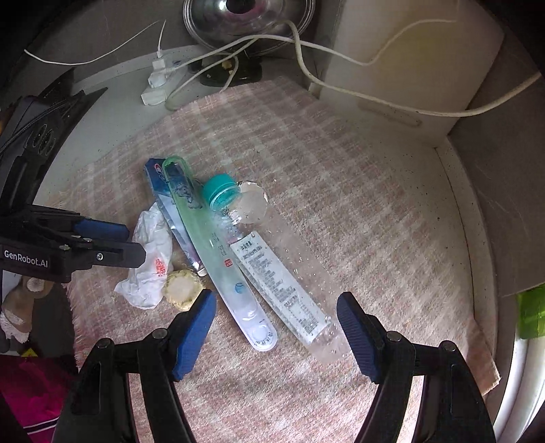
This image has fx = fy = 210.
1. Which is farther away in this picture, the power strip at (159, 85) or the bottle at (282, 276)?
Probably the power strip.
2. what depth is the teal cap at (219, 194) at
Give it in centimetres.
The camera is 17.7 cm from the teal cap at (219, 194).
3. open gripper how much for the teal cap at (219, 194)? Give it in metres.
Best guess: 0.032 m.
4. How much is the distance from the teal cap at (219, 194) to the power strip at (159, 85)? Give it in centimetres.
Best guess: 32.5 cm.
